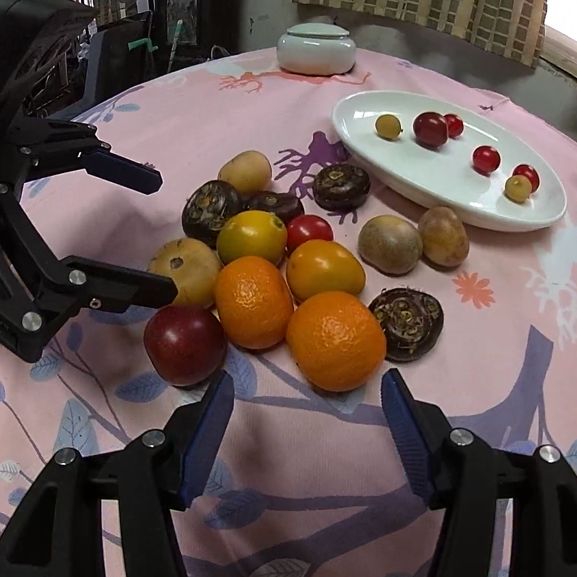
1. If you swept your eyes down from the top edge of the picture, which of the white jar or the large orange located at (336,341) would you come to first?
The white jar
2. If the left and right halves of the photo were swapped, would the part of the white plate located at (439,176) end up in the left half?
Yes
3. Is the claim 'the large orange located at (336,341) is nearer the camera than the white jar' true?
Yes
4. Would the white jar take up less of the picture if it were relocated to the large orange located at (336,341)'s position?
No
